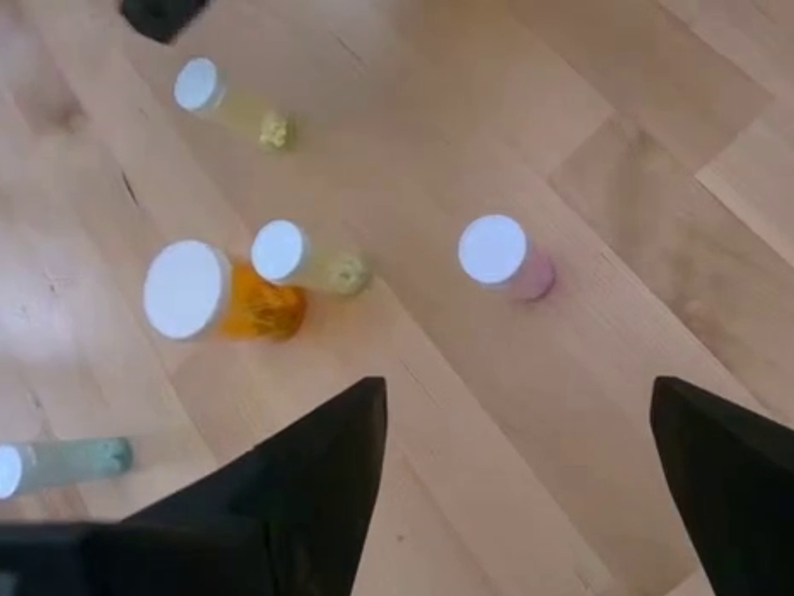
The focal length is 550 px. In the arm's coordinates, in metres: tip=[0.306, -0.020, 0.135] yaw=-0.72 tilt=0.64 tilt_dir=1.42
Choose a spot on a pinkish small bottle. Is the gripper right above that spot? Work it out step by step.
Pinkish small bottle: pixel (506, 263)
Going straight down, the gripper lands at: (618, 399)
Gap right in the picture ≈ -0.030 m
Gap up in the picture ≈ 0.048 m
Picture right, in the arm's axes = (cos(yaw), sin(yaw)) = (cos(-0.72), sin(-0.72)) = (0.752, -0.659)
Picture up, in the arm's axes = (-sin(yaw), cos(yaw)) = (0.659, 0.752)
Move = gap right × picture right + gap up × picture up = -0.030 × (0.752, -0.659) + 0.048 × (0.659, 0.752) = (0.009, 0.056) m
Target = tip + move = (0.306, -0.020) + (0.009, 0.056) = (0.315, 0.036) m
Length of the move = √(0.009² + 0.056²) = 0.057 m
Lined up (within 0.02 m)? 0.057 ≥ 0.02, so no
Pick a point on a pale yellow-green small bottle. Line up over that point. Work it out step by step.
Pale yellow-green small bottle: pixel (233, 108)
Going straight down, the gripper lands at: (618, 399)
Gap right in the picture ≈ -0.178 m
Gap up in the picture ≈ 0.143 m
Picture right, in the arm's axes = (cos(yaw), sin(yaw)) = (cos(-0.72), sin(-0.72)) = (0.752, -0.659)
Picture up, in the arm's axes = (-sin(yaw), cos(yaw)) = (0.659, 0.752)
Move = gap right × picture right + gap up × picture up = -0.178 × (0.752, -0.659) + 0.143 × (0.659, 0.752) = (-0.040, 0.225) m
Target = tip + move = (0.306, -0.020) + (-0.040, 0.225) = (0.266, 0.205) m
Length of the move = √((-0.040)² + 0.225²) = 0.229 m
Lined up before moving (within 0.02 m)? 0.229 ≥ 0.02, so no
